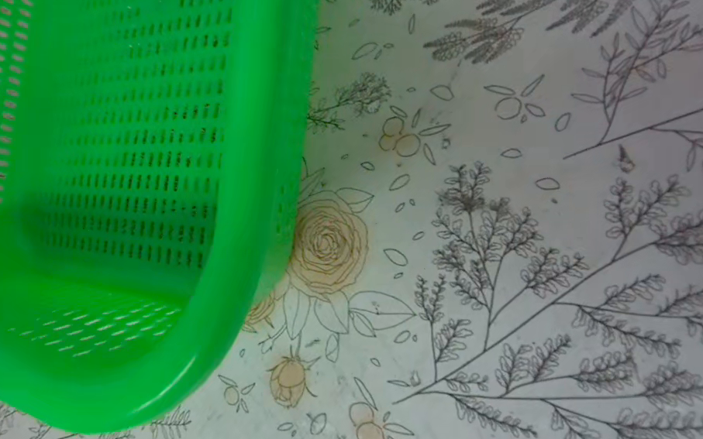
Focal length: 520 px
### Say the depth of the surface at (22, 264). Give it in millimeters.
277 millimetres.

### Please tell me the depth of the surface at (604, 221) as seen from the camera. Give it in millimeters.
196 millimetres.

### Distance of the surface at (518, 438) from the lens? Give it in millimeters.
195 millimetres.

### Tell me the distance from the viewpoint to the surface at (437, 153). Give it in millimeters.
216 millimetres.

